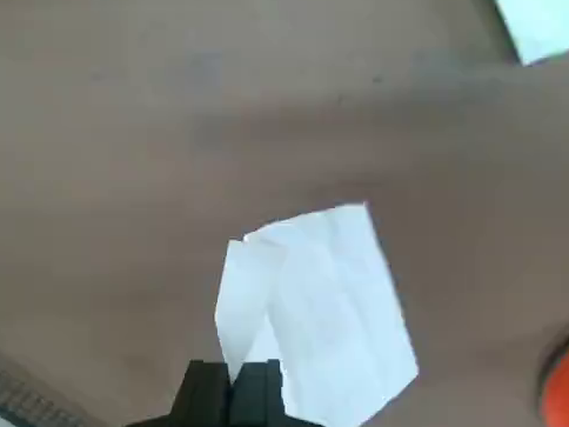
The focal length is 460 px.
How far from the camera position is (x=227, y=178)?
41.8 centimetres

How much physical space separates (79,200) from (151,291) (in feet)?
0.373

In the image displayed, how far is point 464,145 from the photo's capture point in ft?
1.330

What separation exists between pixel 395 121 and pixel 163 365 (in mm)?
345

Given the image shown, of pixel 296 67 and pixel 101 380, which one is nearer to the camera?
pixel 296 67

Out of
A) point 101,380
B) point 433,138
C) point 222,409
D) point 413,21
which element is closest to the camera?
point 222,409

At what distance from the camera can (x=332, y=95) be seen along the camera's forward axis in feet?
1.296

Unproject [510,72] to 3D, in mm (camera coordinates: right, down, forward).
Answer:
(185, -115, 387)

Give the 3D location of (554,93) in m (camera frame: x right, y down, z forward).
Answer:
(0.223, -0.099, 0.391)

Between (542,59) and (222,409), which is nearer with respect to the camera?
(222,409)

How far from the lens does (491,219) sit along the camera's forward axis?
425 millimetres

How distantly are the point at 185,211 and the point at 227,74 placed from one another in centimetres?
13.0

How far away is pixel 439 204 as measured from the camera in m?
0.422

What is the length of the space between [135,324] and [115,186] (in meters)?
0.150

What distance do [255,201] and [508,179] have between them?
0.743ft

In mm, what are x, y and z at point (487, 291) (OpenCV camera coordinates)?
(197, 76, 447)

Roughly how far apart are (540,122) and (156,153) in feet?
1.094

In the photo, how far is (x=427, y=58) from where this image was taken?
385 mm

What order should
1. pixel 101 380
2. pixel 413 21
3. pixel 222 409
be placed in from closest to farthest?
pixel 222 409, pixel 413 21, pixel 101 380

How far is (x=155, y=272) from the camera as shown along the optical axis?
1.476 feet

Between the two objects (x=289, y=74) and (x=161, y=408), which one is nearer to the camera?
(x=289, y=74)

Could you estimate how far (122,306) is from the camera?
1.520 feet

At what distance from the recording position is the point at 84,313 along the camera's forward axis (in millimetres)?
467
